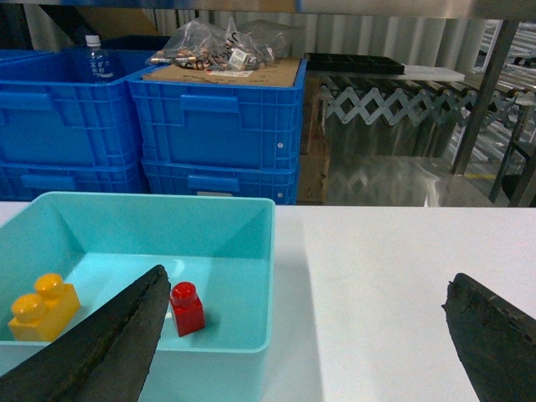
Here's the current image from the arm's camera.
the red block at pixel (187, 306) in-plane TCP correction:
10.3 centimetres to the left and 19.9 centimetres down
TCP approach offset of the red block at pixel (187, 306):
18.0 centimetres
